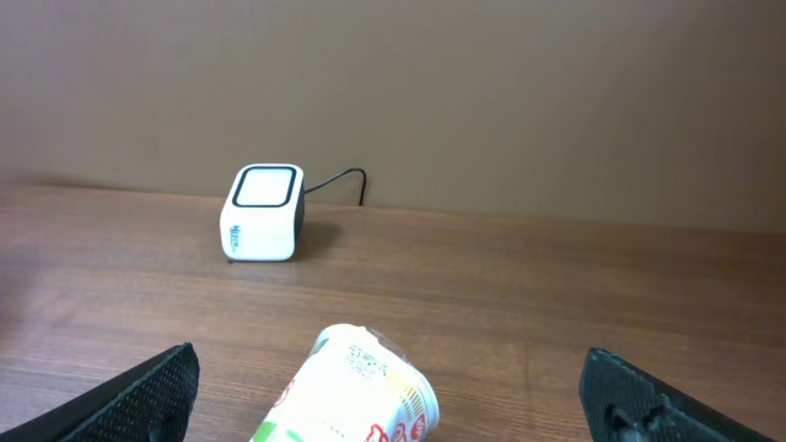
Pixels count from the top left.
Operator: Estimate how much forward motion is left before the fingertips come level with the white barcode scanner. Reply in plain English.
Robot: 36.7 cm.
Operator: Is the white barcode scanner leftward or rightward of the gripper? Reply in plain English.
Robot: Left, no doubt.
